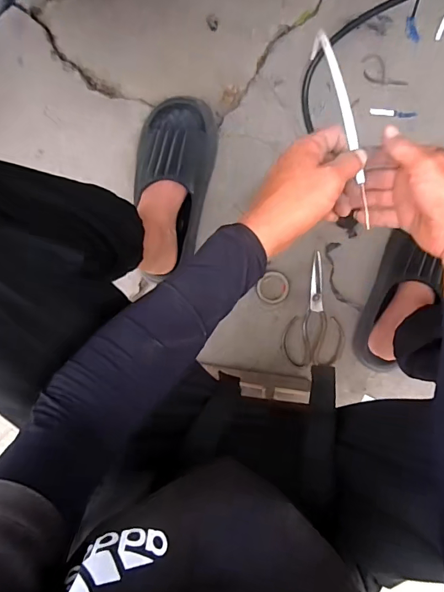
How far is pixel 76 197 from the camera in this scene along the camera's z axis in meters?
0.45

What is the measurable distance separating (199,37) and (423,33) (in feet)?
1.18

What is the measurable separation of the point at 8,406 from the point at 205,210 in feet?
1.59

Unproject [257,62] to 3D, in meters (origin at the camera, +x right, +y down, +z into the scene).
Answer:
(0.060, -0.378, 0.729)

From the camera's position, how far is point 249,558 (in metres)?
0.26

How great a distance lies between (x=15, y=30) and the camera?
2.422 feet

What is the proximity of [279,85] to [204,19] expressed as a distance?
0.532 feet

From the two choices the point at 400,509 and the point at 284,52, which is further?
the point at 284,52

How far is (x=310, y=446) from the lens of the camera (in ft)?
1.36

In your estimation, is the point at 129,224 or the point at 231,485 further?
the point at 129,224

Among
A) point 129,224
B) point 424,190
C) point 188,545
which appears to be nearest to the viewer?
point 188,545

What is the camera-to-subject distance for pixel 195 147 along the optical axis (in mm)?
663

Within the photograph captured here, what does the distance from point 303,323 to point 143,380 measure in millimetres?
456

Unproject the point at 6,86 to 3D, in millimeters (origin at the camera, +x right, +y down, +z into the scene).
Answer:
(-351, -337, 737)

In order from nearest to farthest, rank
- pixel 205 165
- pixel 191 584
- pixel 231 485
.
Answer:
1. pixel 191 584
2. pixel 231 485
3. pixel 205 165

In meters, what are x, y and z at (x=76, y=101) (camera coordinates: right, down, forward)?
(-0.240, -0.318, 0.742)

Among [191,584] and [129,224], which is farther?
[129,224]

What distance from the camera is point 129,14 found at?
29.40 inches

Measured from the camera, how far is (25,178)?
1.221ft

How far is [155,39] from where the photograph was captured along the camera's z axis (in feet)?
2.44

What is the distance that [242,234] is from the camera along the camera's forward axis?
362 mm

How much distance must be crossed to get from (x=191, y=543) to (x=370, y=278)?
22.77 inches

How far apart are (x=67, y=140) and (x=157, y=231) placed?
26.8 cm
